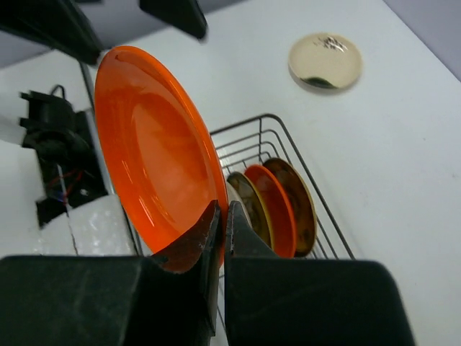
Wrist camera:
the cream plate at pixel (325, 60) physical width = 15.0 centimetres
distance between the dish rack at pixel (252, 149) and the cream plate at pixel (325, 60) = 25.8 centimetres
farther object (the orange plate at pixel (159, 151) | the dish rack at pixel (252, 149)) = the dish rack
